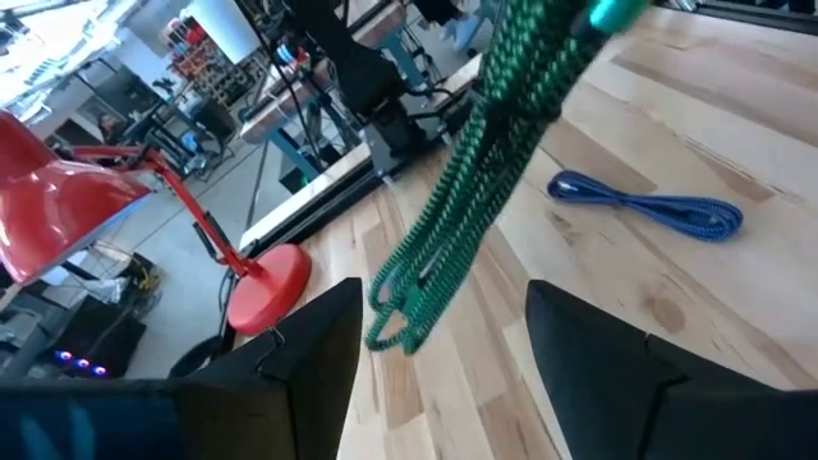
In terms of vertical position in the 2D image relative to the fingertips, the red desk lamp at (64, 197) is further up.
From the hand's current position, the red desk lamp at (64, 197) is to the left.
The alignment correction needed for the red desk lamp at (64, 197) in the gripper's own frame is 291 millimetres to the left and 30 millimetres down.
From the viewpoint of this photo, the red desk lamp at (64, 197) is 330 millimetres away.
